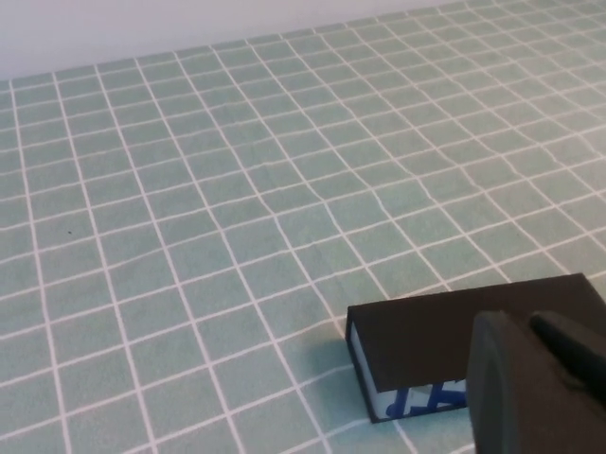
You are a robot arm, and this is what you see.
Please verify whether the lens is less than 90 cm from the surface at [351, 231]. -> Yes.
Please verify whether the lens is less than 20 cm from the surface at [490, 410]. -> Yes.
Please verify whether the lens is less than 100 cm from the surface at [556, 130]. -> Yes.
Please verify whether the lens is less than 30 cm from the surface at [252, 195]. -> No.
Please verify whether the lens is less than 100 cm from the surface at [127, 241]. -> Yes.
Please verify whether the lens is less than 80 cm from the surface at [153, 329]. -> Yes.
